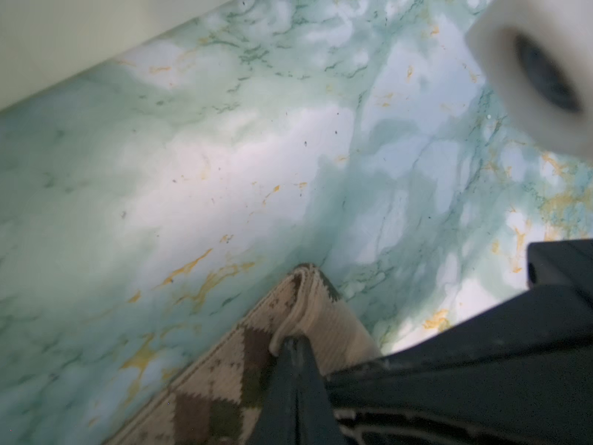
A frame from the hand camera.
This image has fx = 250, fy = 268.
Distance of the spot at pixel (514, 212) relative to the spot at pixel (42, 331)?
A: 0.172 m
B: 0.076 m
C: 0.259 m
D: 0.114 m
C: 0.259 m
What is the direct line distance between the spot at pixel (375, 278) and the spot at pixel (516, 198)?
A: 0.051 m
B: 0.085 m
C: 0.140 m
C: 0.140 m
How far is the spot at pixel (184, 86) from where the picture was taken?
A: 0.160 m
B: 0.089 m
B: 0.089 m
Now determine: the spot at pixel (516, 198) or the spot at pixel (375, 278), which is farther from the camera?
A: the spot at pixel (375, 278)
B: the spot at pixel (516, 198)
B: the spot at pixel (516, 198)
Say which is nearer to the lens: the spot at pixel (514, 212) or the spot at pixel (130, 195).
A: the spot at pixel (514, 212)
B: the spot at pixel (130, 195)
B: the spot at pixel (130, 195)
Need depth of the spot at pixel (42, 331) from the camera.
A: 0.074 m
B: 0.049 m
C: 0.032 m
A: 0.074 m
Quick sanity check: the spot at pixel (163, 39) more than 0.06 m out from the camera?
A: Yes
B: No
A: Yes
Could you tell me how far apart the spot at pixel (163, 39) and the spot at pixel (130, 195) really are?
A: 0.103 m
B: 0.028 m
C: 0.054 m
C: 0.054 m
